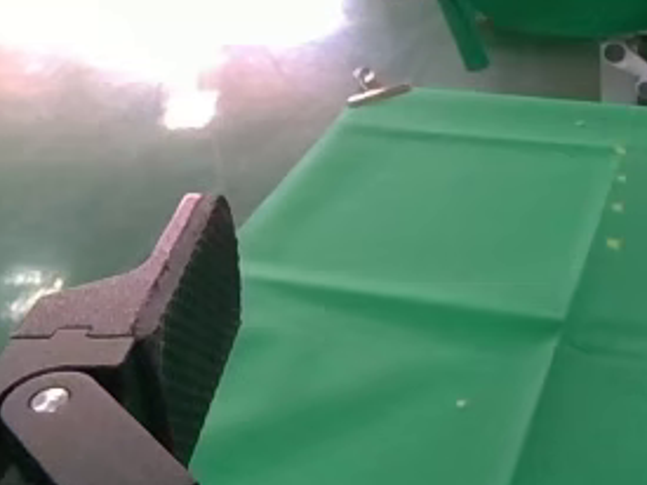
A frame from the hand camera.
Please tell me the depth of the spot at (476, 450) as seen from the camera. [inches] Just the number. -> 28.0
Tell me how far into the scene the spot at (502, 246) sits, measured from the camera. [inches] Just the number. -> 34.8
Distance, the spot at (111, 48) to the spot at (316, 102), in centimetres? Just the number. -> 61.9
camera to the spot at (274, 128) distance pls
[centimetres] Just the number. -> 227.2
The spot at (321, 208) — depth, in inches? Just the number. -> 37.2
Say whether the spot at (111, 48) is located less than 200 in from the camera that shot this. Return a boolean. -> True
